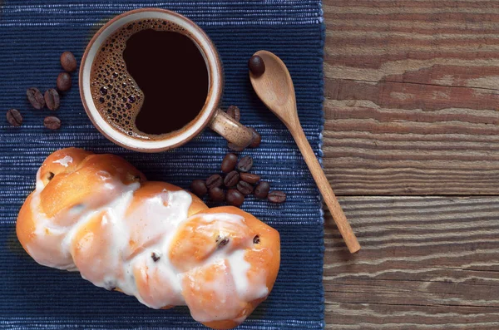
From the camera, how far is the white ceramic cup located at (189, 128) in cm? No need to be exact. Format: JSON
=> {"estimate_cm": 42}
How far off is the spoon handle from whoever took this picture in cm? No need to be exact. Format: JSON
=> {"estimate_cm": 46}
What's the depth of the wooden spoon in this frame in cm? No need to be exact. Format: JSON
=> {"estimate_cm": 46}
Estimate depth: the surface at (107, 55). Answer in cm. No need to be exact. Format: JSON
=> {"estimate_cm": 43}
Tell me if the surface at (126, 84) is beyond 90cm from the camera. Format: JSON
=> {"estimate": false}
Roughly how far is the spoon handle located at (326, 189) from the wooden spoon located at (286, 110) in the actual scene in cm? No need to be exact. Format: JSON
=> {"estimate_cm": 5}
